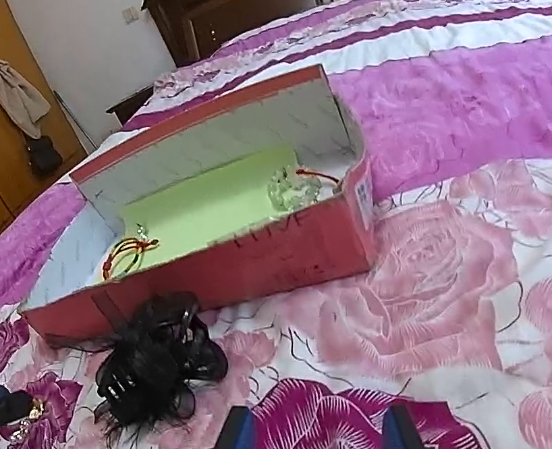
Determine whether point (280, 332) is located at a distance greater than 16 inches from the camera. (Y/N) N
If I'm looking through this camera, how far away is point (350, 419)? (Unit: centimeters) 14.3 centimeters
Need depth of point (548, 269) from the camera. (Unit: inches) 6.5 inches
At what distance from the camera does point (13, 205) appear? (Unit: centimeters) 196.6 centimeters
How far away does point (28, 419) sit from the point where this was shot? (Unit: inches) 9.4 inches
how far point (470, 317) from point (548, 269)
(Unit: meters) 0.048 meters
